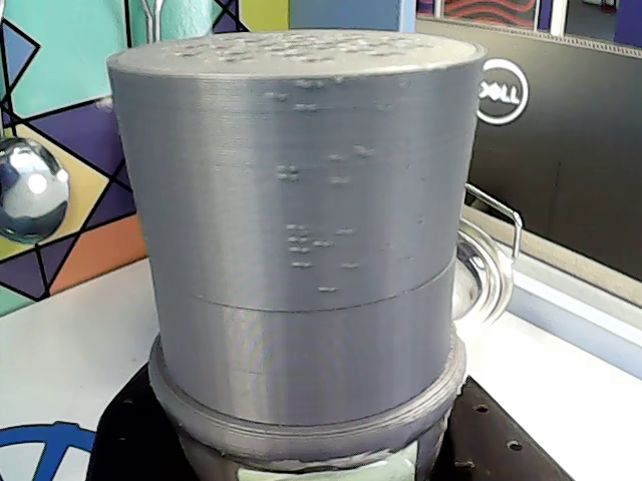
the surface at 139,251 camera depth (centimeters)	28
